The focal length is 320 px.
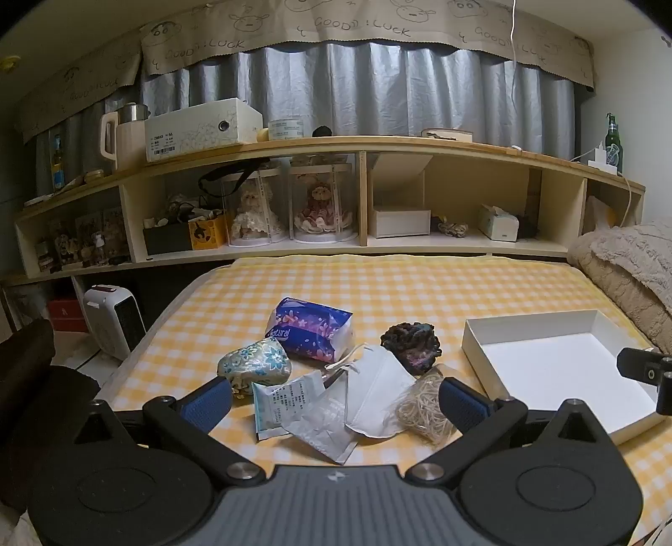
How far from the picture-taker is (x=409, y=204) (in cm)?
91.1

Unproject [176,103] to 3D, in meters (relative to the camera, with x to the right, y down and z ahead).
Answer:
(-0.587, -0.737, 0.876)

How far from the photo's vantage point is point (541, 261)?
2.582ft

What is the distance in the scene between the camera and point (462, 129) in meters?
0.905

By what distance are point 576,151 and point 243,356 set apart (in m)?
1.428

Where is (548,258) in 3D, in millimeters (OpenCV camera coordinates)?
(662, -139, 806)

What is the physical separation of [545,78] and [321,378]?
1322mm

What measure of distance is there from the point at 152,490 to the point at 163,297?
97.8cm

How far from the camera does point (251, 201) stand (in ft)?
2.722

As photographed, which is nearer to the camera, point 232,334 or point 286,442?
point 286,442

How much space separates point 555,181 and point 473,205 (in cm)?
32.8

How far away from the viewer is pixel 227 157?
68.6 centimetres

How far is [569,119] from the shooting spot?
0.825 meters

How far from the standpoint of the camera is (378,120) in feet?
2.958

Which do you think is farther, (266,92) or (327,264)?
(266,92)

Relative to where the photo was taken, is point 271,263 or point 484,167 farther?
point 484,167

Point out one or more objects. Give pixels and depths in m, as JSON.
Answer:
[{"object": "face mask", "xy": [378, 390], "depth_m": 0.372}, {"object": "yellow checked bed", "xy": [420, 286], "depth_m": 0.649}]

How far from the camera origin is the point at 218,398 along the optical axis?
122 millimetres
